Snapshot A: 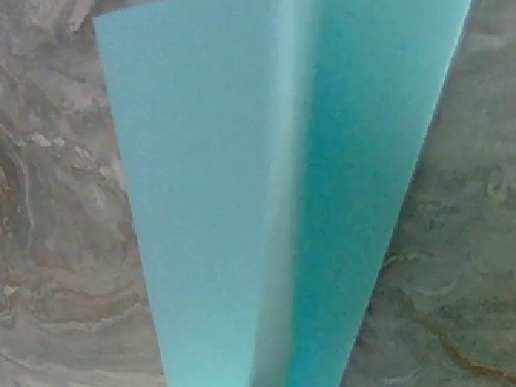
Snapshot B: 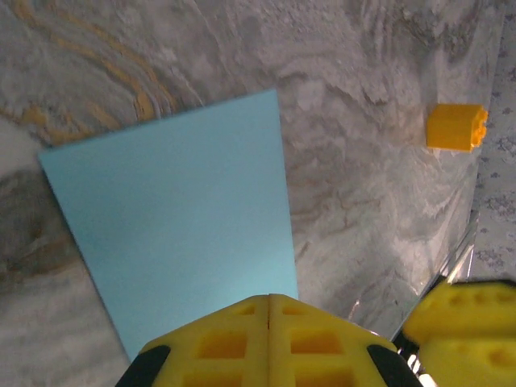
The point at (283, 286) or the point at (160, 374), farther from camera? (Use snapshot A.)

the point at (160, 374)

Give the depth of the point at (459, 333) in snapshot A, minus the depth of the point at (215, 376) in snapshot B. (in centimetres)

3.6 cm

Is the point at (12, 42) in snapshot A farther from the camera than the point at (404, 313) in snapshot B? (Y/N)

N

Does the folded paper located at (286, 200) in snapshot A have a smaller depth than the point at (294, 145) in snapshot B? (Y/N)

Y

